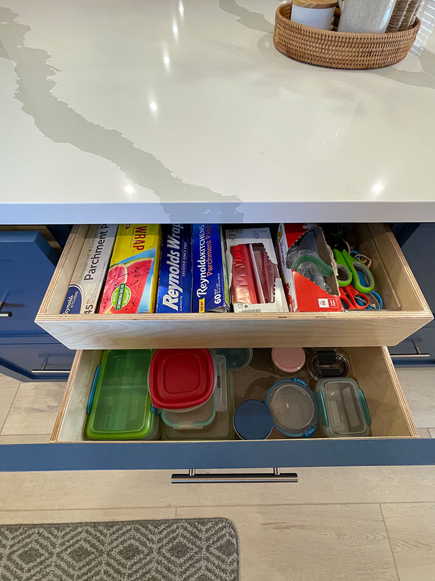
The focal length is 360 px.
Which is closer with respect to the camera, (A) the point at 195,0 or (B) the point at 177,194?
(B) the point at 177,194

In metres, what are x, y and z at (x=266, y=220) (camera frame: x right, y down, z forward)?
(0.07, -0.10, 0.52)

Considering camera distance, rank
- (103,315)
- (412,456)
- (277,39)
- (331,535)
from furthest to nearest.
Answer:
(331,535)
(277,39)
(103,315)
(412,456)

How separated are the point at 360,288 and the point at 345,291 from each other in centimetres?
3

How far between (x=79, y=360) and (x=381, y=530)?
0.93m

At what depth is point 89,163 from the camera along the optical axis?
1.76 ft

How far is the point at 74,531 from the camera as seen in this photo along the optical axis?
0.97 meters

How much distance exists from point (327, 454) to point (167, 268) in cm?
40

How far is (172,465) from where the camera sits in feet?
1.53

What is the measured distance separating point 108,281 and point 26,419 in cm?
81

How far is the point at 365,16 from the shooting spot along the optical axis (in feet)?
2.18

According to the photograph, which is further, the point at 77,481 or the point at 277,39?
the point at 77,481

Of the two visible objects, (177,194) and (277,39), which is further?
(277,39)

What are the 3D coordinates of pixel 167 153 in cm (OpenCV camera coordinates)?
(-8, -21, 55)

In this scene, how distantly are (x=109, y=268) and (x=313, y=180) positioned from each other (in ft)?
1.25

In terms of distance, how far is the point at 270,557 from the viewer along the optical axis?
93cm

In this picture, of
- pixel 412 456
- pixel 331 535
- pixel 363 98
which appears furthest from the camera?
pixel 331 535

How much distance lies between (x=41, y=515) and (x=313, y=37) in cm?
135

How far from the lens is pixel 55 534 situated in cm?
97

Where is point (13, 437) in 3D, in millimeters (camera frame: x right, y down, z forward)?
(-647, 467, 1134)

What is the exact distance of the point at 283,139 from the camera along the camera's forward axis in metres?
0.57

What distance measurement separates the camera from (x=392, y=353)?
1.02 meters

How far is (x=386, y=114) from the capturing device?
627 millimetres
